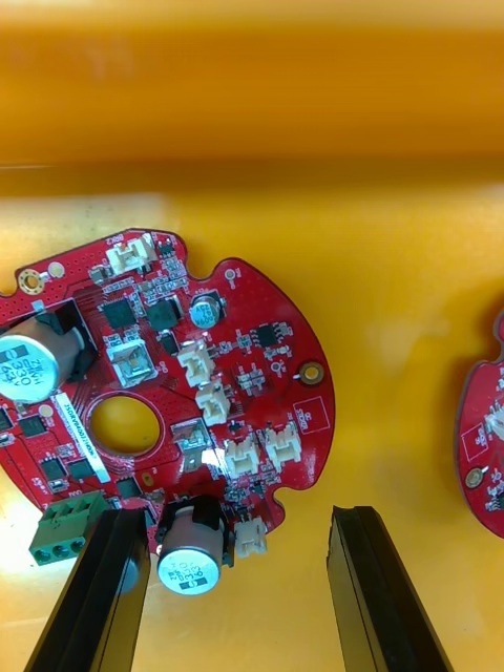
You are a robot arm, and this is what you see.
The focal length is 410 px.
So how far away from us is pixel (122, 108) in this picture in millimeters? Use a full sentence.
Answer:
From where the picture was taken, pixel (122, 108) is about 94 millimetres away.
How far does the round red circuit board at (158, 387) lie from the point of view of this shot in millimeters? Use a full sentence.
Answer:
Seen from the camera, the round red circuit board at (158, 387) lies at a depth of 103 millimetres.
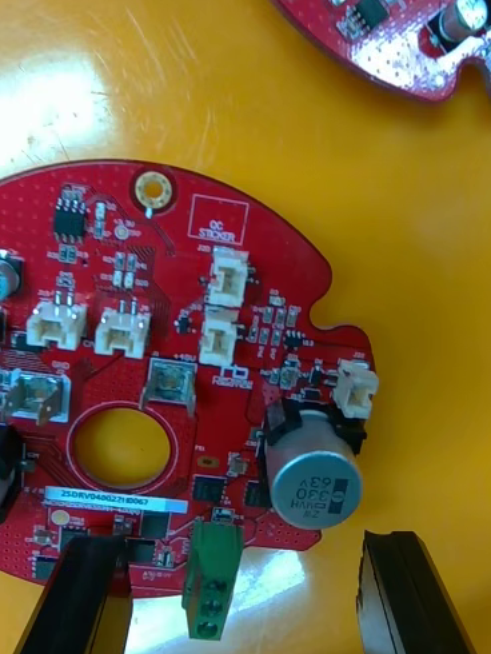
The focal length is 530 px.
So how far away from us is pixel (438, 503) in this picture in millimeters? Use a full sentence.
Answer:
From where the picture was taken, pixel (438, 503) is about 119 millimetres away.
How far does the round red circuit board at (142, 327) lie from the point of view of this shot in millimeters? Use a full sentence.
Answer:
Seen from the camera, the round red circuit board at (142, 327) lies at a depth of 92 millimetres.
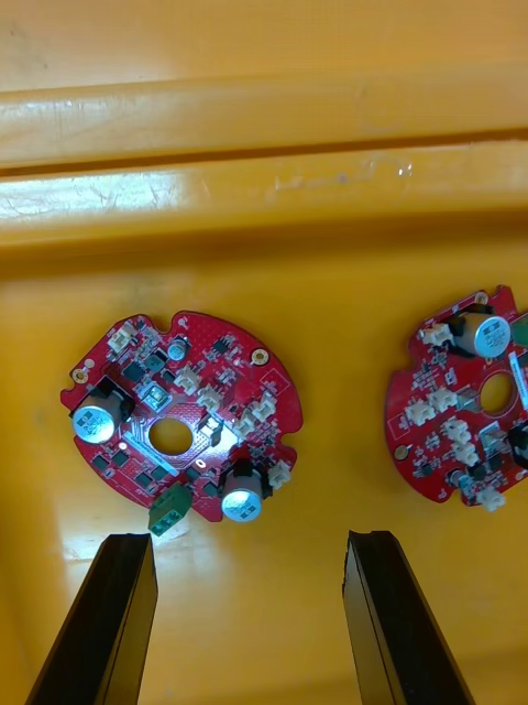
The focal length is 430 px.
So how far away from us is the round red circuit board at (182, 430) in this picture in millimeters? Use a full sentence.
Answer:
From where the picture was taken, the round red circuit board at (182, 430) is about 178 millimetres away.
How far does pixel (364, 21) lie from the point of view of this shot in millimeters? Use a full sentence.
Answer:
Seen from the camera, pixel (364, 21) lies at a depth of 150 millimetres.
